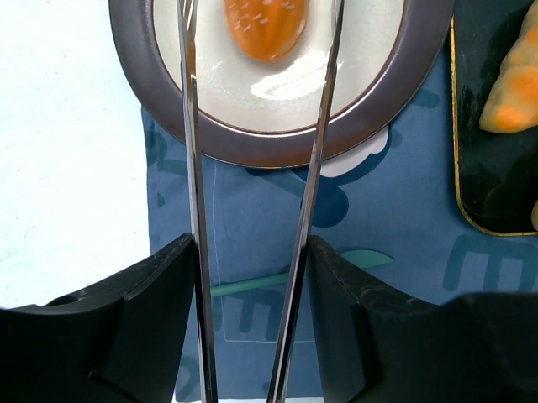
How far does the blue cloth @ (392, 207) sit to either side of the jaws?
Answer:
0.099 m right
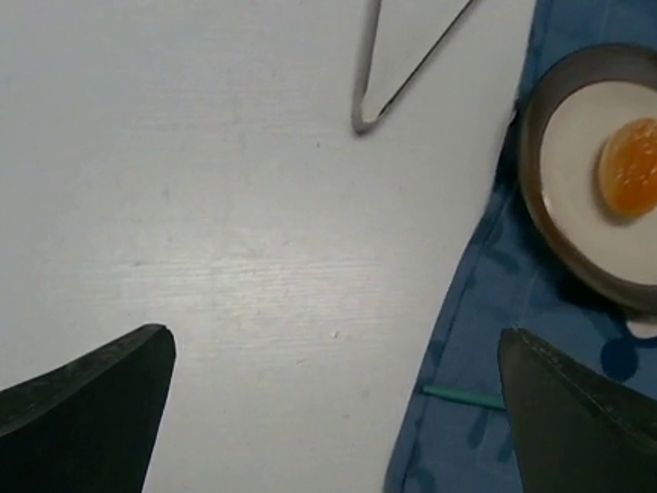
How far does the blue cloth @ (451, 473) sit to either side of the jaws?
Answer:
0.071 m right
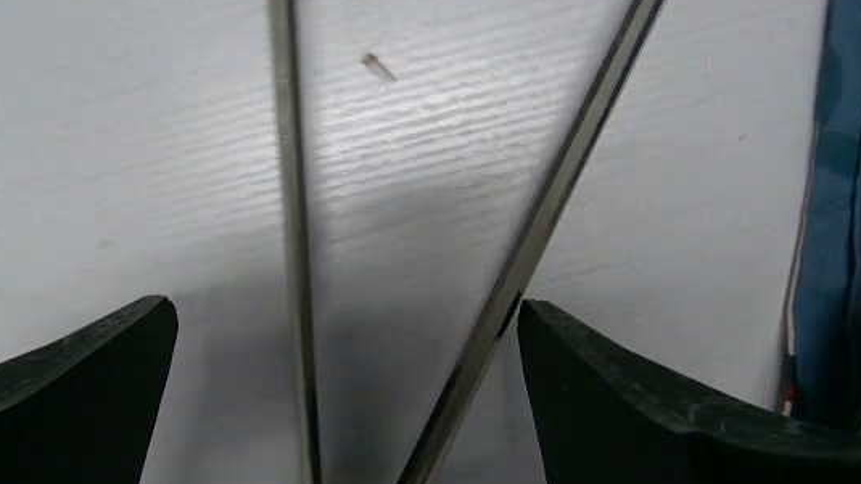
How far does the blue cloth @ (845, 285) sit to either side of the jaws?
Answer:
0.130 m right
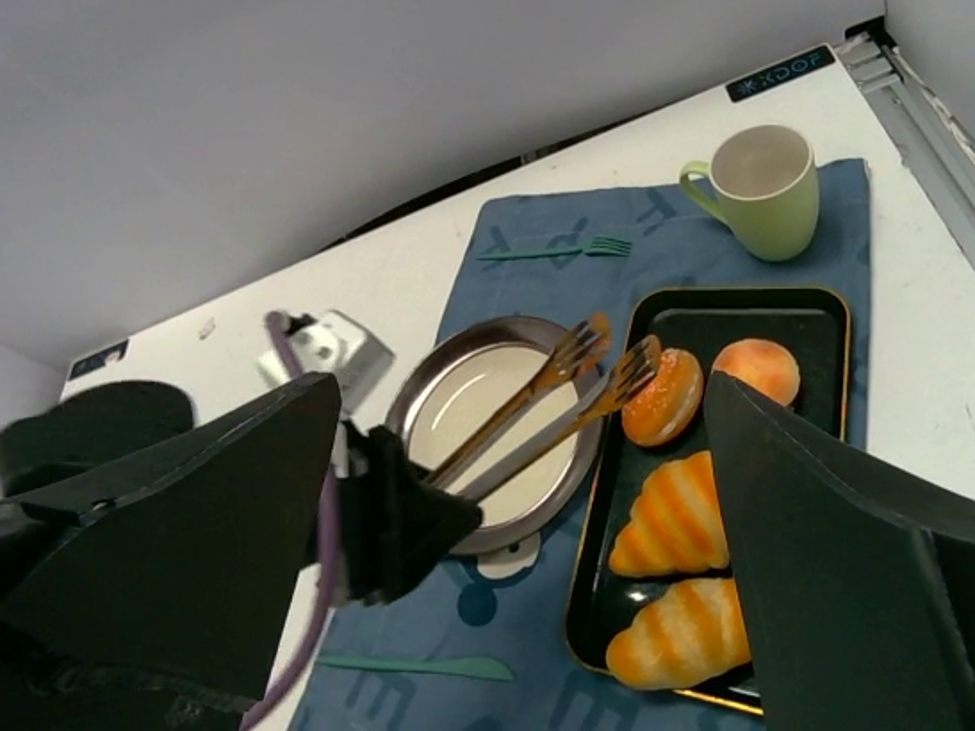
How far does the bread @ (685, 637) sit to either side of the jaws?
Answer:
0.092 m right
